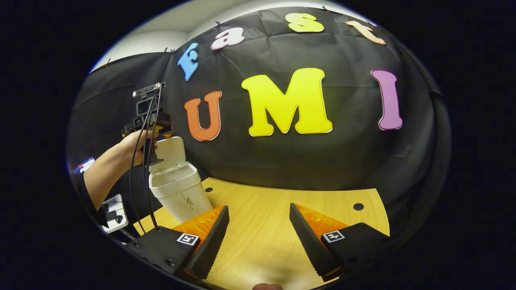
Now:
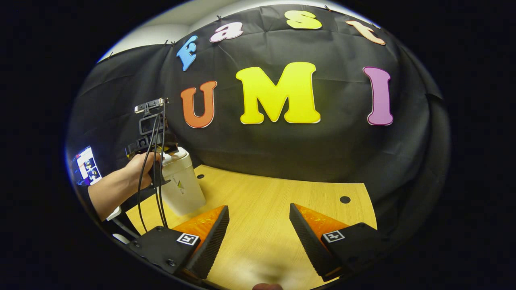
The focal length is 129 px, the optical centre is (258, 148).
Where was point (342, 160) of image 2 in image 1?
[354, 168]
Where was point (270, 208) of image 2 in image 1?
[284, 221]
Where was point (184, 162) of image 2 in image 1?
[192, 178]
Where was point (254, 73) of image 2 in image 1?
[261, 82]
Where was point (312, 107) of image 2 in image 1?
[324, 116]
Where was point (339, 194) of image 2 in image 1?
[352, 202]
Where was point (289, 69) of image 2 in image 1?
[297, 76]
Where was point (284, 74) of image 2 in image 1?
[292, 82]
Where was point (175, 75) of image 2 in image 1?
[177, 86]
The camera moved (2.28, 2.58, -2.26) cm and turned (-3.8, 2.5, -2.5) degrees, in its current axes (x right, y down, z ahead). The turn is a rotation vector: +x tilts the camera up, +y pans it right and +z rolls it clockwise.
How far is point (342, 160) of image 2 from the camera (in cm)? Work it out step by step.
In image 1: (354, 168)
Lens distortion: too large to triangulate
Depth ≈ 51.1 cm
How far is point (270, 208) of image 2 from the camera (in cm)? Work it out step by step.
In image 1: (284, 221)
Lens distortion: too large to triangulate
Depth ≈ 49.2 cm
